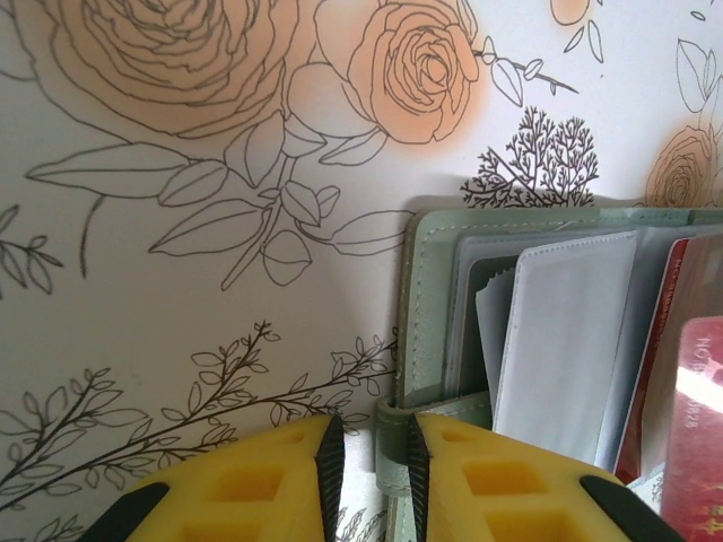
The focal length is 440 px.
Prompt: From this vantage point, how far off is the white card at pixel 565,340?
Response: 10.3 cm

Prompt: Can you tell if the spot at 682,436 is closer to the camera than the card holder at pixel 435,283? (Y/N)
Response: N

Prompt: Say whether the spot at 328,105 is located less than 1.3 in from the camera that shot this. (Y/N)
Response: N

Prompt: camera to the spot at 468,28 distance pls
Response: 8.3 cm

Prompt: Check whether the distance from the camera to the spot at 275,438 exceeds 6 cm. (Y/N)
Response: Y

